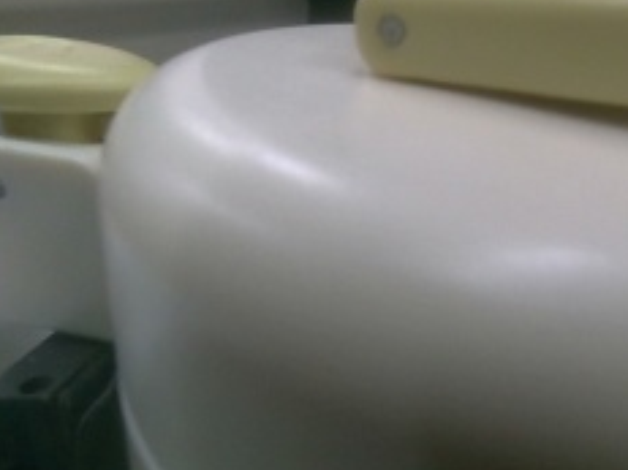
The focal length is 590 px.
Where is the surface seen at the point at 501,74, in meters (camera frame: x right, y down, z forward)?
(0.021, -0.018, 0.063)

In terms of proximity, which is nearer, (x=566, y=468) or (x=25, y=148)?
(x=566, y=468)

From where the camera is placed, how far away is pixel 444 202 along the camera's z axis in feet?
0.163

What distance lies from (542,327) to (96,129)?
0.207 feet

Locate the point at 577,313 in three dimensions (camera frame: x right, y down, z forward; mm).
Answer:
(20, 6, 42)

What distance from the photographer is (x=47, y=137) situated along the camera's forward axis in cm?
8.3

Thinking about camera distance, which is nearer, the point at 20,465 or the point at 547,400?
the point at 547,400

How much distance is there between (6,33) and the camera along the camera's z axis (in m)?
1.251

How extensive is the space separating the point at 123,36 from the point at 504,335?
141.7 centimetres

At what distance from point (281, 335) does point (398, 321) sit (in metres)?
0.010

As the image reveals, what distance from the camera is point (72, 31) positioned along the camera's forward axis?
4.240 feet

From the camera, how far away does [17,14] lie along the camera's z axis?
48.89 inches

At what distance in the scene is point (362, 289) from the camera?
0.047 metres

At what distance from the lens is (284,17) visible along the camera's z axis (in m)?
1.453

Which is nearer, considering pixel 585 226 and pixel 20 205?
pixel 585 226

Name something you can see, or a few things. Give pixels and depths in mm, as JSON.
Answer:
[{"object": "yellow knob", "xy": [36, 71], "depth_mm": 81}]

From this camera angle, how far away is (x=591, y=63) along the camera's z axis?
0.057 m
